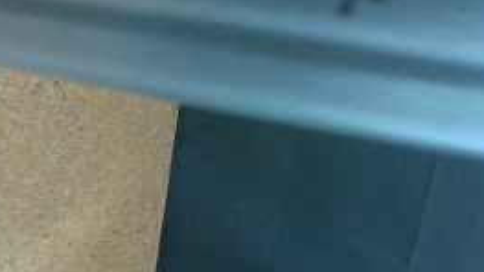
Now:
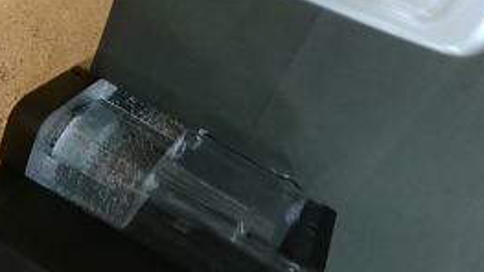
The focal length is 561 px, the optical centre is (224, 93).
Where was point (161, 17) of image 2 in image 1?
[223, 242]
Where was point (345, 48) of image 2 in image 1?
[478, 225]
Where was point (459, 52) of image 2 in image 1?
out of view
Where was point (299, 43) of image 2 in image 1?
[412, 232]
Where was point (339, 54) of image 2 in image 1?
[472, 234]
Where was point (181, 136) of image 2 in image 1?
out of view
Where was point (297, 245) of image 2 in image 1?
out of view
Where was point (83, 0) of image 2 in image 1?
[127, 249]
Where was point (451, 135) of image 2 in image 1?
out of view
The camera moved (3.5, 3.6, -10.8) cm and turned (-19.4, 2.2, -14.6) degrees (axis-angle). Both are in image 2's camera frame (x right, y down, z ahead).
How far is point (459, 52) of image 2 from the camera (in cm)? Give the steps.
Same point in image 1: out of view, so can't triangulate
Estimated depth ≈ 17.0 cm
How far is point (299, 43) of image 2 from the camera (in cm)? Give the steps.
Same point in image 1: (412, 232)
Lens distortion: small
Corrected for the turn = (412, 232) rotated by (19.4, -2.2, 14.6) degrees = (366, 79)
Disparity in x = 366 − 299 = 67 px
Pixels from centre = 366 − 224 = 142 px
Depth = (focal length × move right − pixels from centre × move ahead) / disparity = (561 × 3.5 − 142 × (-10.8)) / 67 = (1963.5 − (-1533.6)) / 67 = 3497.1 / 67 = 52.2 cm
